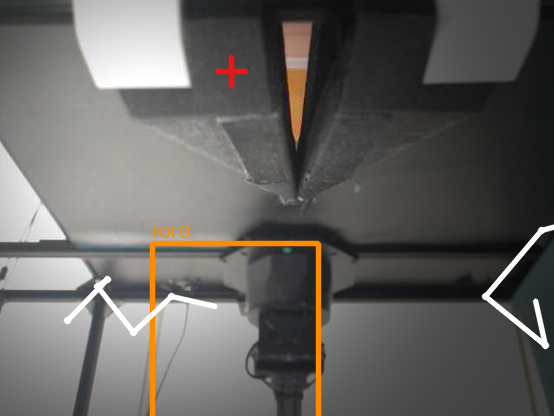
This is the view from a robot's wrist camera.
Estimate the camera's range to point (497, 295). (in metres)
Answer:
0.826 m
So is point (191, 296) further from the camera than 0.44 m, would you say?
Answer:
yes
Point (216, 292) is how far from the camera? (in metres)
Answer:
0.833 m
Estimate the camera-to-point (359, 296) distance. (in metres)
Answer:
0.830 m
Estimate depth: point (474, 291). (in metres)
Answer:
0.829 m
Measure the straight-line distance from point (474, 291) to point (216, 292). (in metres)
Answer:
0.389 m
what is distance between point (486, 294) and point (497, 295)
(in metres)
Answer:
0.017 m
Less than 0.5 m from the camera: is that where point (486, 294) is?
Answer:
no
